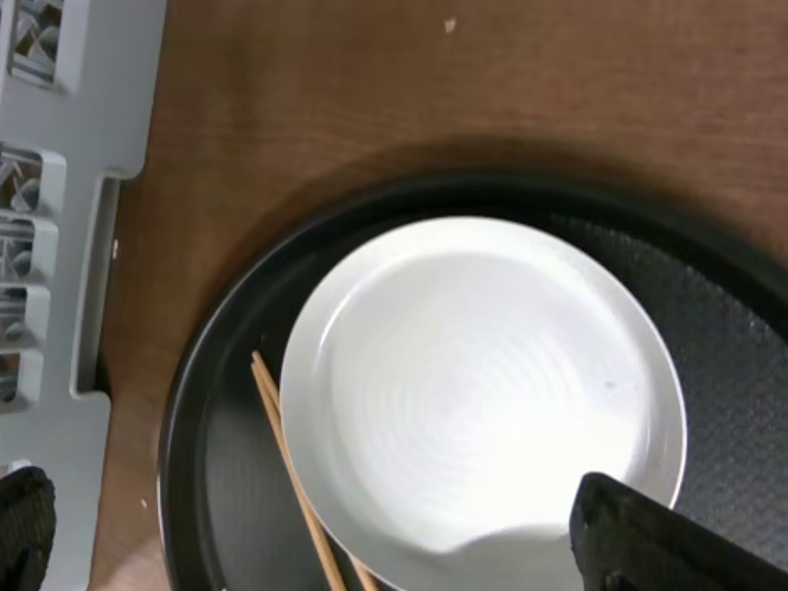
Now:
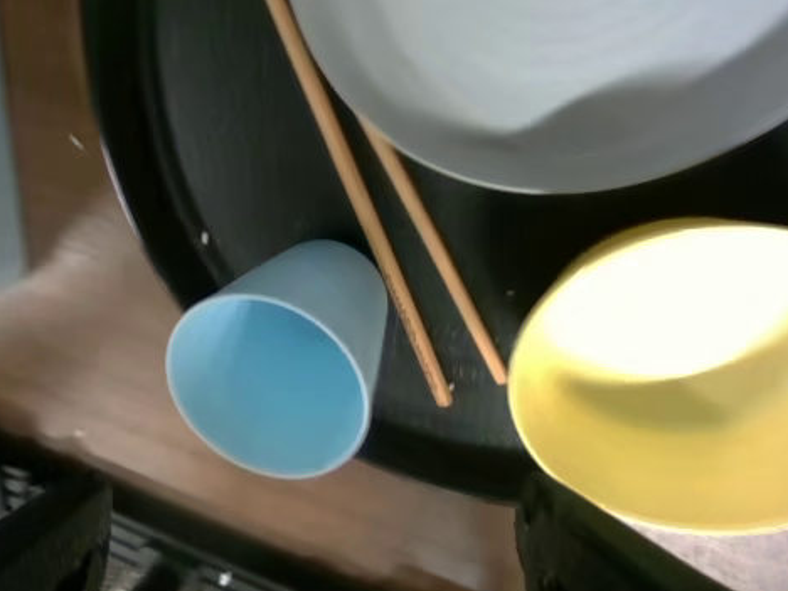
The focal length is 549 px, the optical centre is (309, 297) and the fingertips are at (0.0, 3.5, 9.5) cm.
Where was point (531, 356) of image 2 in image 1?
out of view
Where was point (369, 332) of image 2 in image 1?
out of view
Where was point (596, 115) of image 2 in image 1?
[491, 555]
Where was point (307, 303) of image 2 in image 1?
out of view
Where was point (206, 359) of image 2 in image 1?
out of view
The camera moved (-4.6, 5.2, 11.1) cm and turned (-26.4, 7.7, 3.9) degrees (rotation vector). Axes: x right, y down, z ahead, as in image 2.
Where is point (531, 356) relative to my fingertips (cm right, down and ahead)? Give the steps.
In image 1: out of view, so can't triangulate
Estimated depth ≈ 21.2 cm
Right of the camera = (x - centre x) * depth / focal length = (531 - 309) * 21.2 / 549 = 8.6 cm
Down from the camera = (y - centre y) * depth / focal length = (356 - 297) * 21.2 / 549 = 2.3 cm
From the fingertips = (right, down, depth) - fingertips = (8.6, 2.3, 21.2) - (0.0, 3.5, 9.5) = (8.6, -1.2, 11.7) cm
Between the fingers? no
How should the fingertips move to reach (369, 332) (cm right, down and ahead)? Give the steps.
In image 1: out of view, so can't triangulate
Estimated depth ≈ 21.1 cm
Right of the camera = (x - centre x) * depth / focal length = (369 - 309) * 21.1 / 549 = 2.3 cm
Down from the camera = (y - centre y) * depth / focal length = (332 - 297) * 21.1 / 549 = 1.3 cm
From the fingertips = (right, down, depth) - fingertips = (2.3, 1.3, 21.1) - (0.0, 3.5, 9.5) = (2.3, -2.2, 11.6) cm
Between the fingers? no
